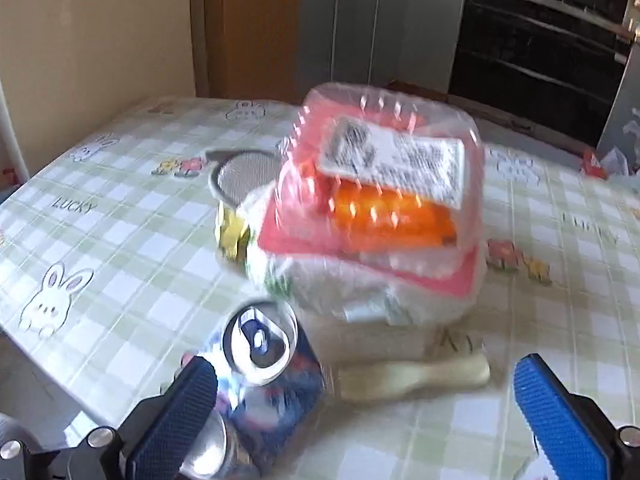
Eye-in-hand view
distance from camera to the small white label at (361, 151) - 21 cm
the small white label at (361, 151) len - 8 cm
